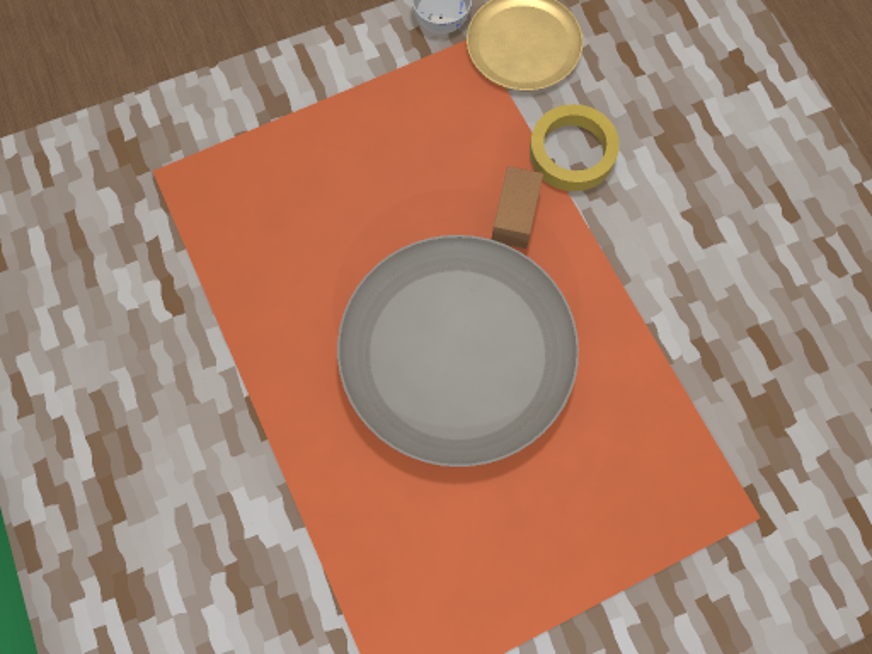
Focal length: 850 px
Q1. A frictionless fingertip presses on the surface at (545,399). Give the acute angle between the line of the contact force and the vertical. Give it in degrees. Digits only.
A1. 31

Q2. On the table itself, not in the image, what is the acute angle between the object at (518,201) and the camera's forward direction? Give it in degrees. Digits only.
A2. 14

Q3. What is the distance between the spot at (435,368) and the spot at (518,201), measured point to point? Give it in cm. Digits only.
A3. 21.5

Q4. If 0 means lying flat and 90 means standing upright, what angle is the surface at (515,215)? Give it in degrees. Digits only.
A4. 0

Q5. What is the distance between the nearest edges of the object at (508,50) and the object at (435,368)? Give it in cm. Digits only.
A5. 21.7

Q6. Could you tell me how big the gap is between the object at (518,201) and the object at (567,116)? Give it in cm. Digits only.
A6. 1.3

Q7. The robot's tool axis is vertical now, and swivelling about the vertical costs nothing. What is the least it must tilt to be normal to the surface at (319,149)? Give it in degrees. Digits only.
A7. 0

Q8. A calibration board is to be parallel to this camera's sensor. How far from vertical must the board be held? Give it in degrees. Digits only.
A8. 72

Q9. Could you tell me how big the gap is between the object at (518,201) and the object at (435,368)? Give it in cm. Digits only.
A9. 1.2

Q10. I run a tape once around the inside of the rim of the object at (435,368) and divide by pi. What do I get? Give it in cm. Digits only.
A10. 26.1

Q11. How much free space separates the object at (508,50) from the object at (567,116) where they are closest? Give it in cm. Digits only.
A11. 3.8

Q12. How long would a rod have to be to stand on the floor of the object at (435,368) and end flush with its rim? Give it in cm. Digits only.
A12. 2.7

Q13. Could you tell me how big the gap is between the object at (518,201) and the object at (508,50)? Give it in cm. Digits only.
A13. 12.5

